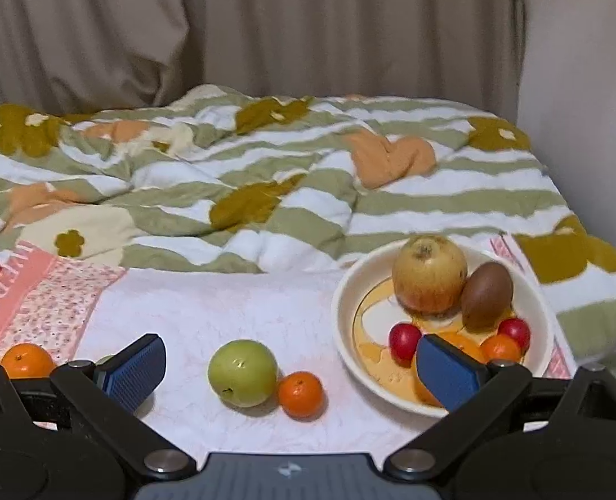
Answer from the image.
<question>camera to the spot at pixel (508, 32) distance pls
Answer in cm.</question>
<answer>about 112.4 centimeters</answer>
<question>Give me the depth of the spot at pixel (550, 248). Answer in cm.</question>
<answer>about 58.3 centimeters</answer>
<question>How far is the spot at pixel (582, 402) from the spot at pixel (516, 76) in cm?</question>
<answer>about 145.0 centimeters</answer>
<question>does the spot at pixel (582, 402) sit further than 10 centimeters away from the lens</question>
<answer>nope</answer>
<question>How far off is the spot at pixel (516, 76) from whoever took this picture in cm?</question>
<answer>about 121.1 centimeters</answer>
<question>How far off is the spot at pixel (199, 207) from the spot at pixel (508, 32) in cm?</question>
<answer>about 111.3 centimeters</answer>
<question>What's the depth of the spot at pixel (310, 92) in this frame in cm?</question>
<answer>about 143.2 centimeters</answer>
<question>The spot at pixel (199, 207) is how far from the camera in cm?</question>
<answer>about 84.8 centimeters</answer>
